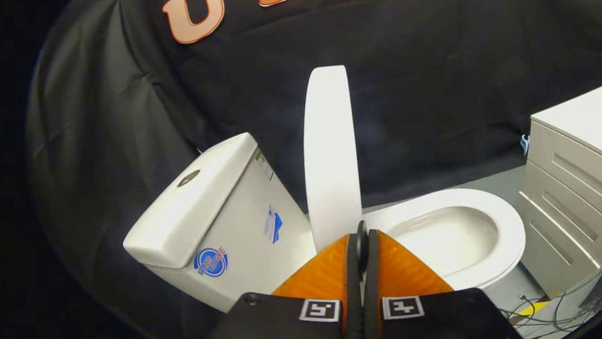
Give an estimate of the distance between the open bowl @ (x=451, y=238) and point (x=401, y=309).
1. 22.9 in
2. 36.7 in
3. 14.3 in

1

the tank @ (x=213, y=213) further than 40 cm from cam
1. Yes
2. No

2

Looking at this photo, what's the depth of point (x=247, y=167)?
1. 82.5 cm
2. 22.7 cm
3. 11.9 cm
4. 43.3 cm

4

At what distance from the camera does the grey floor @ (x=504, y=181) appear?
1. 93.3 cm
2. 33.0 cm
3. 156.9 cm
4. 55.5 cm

1

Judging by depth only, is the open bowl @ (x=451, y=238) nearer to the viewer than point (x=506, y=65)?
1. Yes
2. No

1

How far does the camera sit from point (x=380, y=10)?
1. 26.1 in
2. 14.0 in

1

